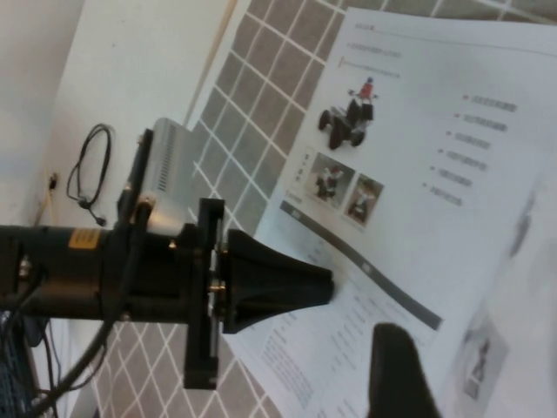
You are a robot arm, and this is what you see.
Operator: How far into the scene is the surface at x=255, y=13, counting from the camera in centimeters? No need to be exact.
Robot: 52 cm.
Operator: How far into the scene is the surface at x=265, y=16, counting from the camera in centimeters? No need to be exact.
Robot: 51 cm.
Operator: How far into the scene is the surface at x=144, y=64, counting from the camera in centimeters? No need to be exact.
Robot: 74 cm.
Operator: How far into the scene is the surface at x=406, y=212, counting from the camera in centimeters? No need to be exact.
Robot: 31 cm.
Operator: How far into the scene is the surface at x=473, y=387, counting from the camera in centimeters? No need to be exact.
Robot: 26 cm.
Operator: How far into the scene is the surface at x=83, y=294, counting from the camera in centimeters? No need to be exact.
Robot: 31 cm.
Operator: Is the gap between the camera and the surface at x=186, y=74 smaller than 40 cm? Yes or no?
Robot: No.
Operator: Measure the straight-line distance from the surface at x=83, y=294 to the surface at x=406, y=212. Report lengths in centimeters. No need to be exact.
Robot: 19 cm.
